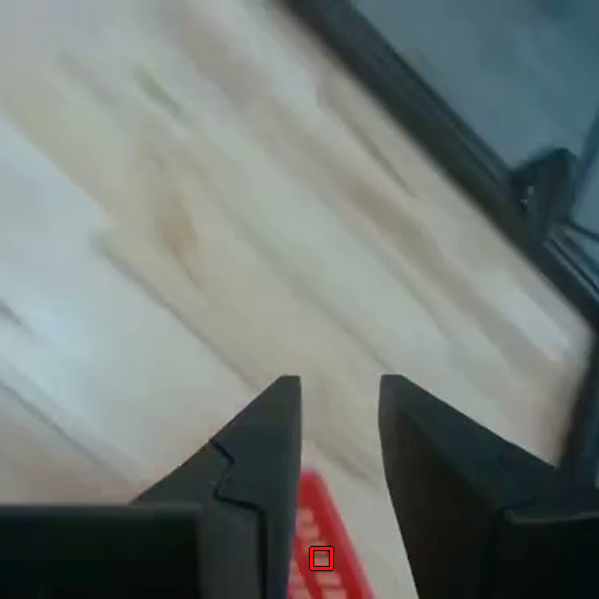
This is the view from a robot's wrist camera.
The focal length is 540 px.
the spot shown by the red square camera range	233 mm
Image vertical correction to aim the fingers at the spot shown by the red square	Down
